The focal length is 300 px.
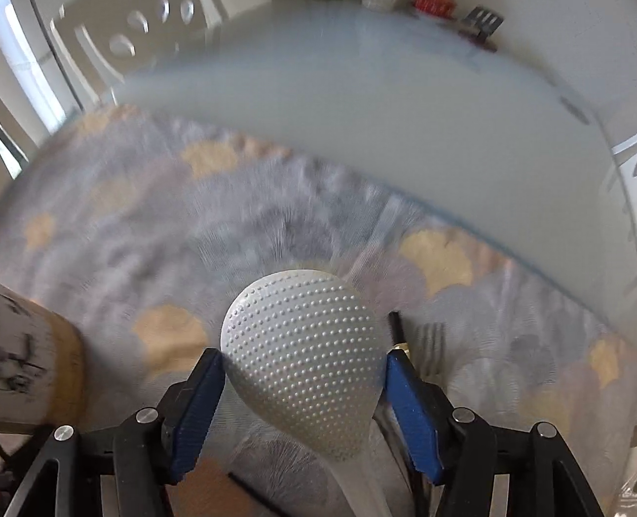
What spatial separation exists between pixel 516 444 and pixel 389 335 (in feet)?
0.380

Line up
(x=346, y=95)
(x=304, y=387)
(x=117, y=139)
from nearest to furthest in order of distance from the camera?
1. (x=304, y=387)
2. (x=117, y=139)
3. (x=346, y=95)

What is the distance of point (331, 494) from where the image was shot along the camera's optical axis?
0.133 metres

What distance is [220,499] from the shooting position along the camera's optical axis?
0.414ft

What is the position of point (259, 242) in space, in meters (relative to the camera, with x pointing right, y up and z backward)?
(-0.039, 0.011, -0.200)

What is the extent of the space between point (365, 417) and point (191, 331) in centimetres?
11.6

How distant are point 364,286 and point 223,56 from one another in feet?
1.240

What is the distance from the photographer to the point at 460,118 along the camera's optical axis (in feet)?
0.994

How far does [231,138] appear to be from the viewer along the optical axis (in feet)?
0.802

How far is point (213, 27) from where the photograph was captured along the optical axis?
41.8 centimetres

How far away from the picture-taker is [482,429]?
65 mm

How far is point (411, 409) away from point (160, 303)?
0.162m

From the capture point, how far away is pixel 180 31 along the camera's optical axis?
453 millimetres

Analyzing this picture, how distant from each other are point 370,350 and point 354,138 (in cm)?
20.9

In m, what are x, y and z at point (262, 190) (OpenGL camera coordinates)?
(-0.041, 0.050, -0.218)

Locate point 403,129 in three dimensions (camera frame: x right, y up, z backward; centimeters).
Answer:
(8.6, 13.0, -27.7)

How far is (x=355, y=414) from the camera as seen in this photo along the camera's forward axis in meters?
0.109

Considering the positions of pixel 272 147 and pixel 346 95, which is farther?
pixel 346 95

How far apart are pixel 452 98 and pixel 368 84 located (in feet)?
0.363

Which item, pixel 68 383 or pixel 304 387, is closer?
pixel 304 387

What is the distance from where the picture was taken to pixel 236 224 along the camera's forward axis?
205 millimetres

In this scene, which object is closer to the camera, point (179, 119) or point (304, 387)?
point (304, 387)

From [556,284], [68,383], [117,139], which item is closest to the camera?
[68,383]
